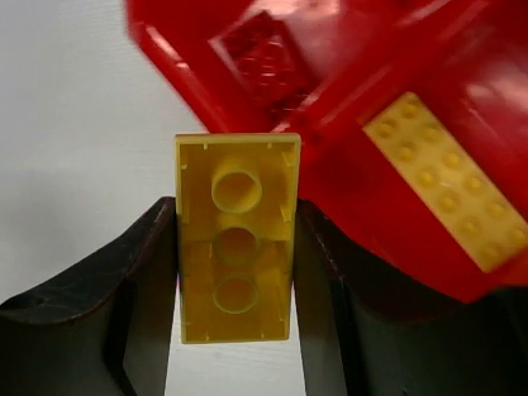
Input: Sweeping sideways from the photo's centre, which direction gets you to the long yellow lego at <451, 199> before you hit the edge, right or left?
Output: Right.
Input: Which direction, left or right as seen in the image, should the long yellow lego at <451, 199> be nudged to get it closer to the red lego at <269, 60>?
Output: Left.
